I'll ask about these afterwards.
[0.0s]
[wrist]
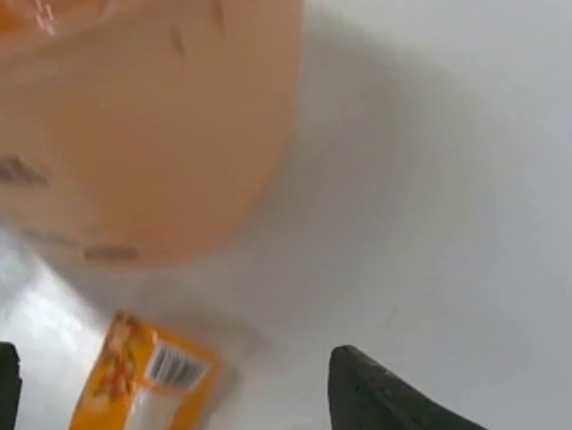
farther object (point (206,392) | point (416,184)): point (416,184)
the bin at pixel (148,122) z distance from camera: 24.9 centimetres
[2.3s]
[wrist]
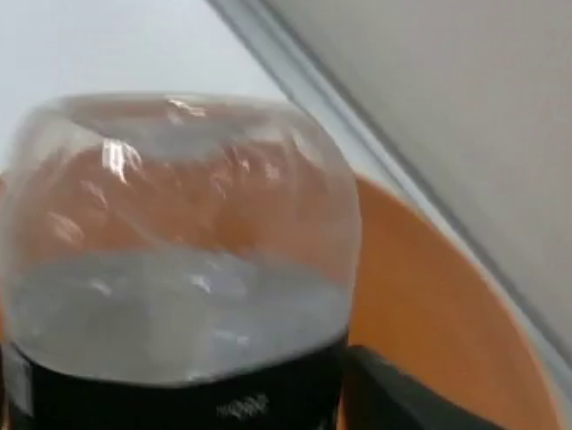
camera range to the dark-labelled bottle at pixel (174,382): 11.3 centimetres
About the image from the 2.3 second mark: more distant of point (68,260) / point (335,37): point (335,37)
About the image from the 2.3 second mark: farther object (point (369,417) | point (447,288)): point (447,288)
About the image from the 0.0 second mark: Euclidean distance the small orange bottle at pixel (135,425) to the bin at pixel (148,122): 15.7 centimetres
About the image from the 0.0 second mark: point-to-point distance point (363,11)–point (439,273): 19.1 centimetres
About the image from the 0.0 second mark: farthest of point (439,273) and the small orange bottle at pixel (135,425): point (439,273)
